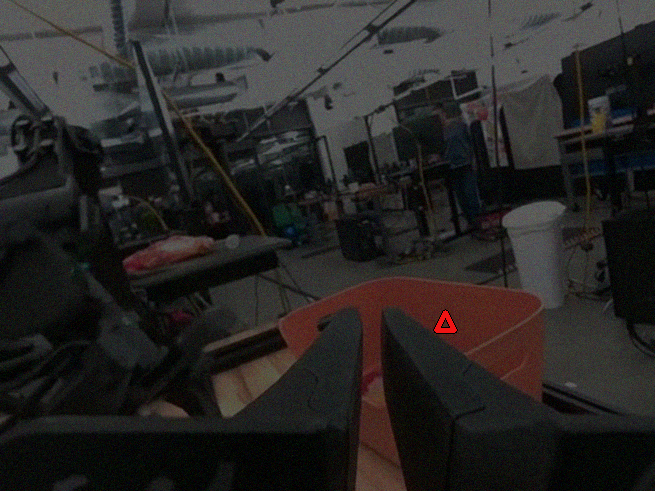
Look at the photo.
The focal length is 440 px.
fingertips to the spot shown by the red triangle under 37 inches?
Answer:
yes
